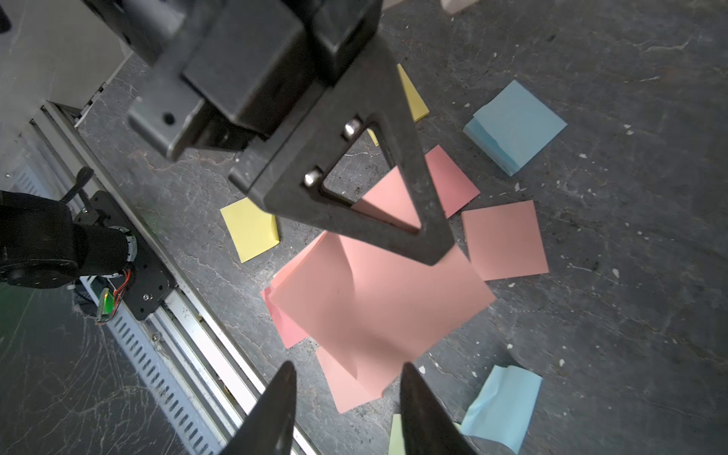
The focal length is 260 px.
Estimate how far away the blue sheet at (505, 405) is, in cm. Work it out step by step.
True span ≈ 5.8 cm
Opposite edges: (477, 396), (531, 415)
Span in pixels = √((531 − 477)² + (415 − 396)²) = 57 px
Distance from the camera = focal length × true span / span in pixels = 260 × 5.8 / 57 = 26.5 cm
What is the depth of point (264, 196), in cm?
8.9
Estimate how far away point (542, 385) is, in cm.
27.1
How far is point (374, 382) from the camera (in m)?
0.136
